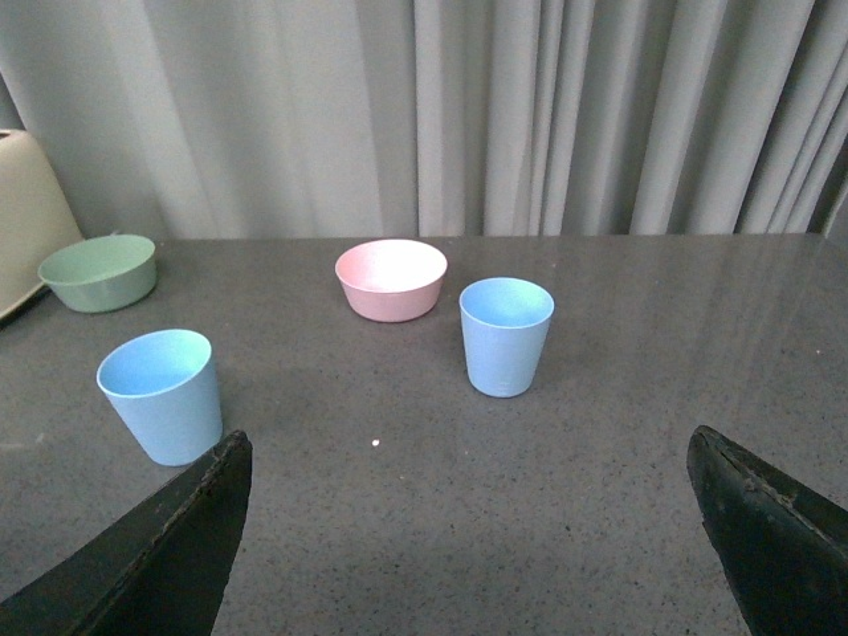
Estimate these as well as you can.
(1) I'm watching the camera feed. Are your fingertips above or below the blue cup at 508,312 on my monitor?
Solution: Below
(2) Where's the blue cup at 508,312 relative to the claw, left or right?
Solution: Right
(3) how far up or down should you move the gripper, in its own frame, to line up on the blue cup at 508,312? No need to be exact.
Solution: Down: 6 in
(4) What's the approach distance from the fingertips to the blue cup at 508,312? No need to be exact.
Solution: 13 in
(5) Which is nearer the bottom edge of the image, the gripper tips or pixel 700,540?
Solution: Pixel 700,540
